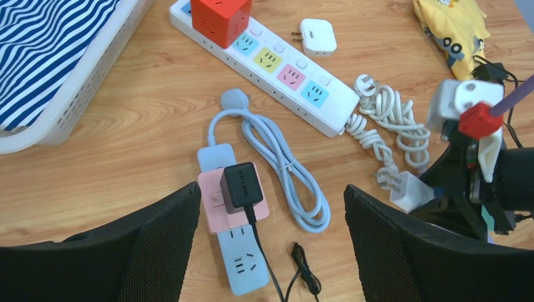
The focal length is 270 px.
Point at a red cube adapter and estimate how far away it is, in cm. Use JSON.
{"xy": [479, 124], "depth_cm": 17.8}
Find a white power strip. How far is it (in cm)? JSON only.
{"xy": [260, 56], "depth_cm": 39.2}
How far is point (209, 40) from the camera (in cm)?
38.3
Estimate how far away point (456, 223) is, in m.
0.276
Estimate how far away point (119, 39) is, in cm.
32.3
